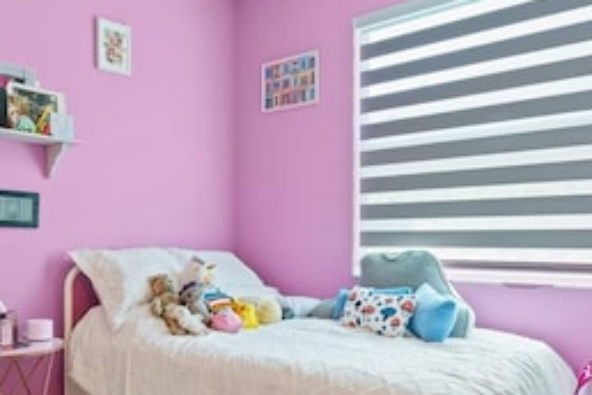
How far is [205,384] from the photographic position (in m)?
2.08

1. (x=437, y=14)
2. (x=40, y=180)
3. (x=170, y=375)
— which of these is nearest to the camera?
(x=170, y=375)

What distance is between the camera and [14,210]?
2.47 m

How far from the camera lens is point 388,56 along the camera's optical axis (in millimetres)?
3387

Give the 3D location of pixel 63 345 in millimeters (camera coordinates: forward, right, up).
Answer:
(2341, -1083, -687)

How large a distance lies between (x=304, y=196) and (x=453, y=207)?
0.90 metres

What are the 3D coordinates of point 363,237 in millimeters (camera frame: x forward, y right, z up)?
(3387, 351, -253)

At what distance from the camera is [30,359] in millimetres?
2490

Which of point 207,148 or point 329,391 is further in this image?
point 207,148

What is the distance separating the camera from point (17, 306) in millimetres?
2460

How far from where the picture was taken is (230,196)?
387 cm

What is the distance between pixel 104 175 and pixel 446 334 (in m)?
1.89

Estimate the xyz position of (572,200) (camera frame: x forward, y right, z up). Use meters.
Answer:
(2.83, 1.20, -0.04)

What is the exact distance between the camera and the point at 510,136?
3.00 m

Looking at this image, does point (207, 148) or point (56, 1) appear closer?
point (56, 1)

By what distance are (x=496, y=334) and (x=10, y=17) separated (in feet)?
8.94

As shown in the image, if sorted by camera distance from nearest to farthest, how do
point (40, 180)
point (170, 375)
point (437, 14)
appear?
point (170, 375)
point (40, 180)
point (437, 14)

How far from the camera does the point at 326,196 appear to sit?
3.50 metres

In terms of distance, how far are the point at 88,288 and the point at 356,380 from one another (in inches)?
64.5

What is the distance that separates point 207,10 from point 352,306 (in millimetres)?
2220

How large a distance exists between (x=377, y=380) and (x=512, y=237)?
56.6 inches

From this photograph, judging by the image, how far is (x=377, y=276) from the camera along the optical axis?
296cm

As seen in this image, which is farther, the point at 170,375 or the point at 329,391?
the point at 170,375
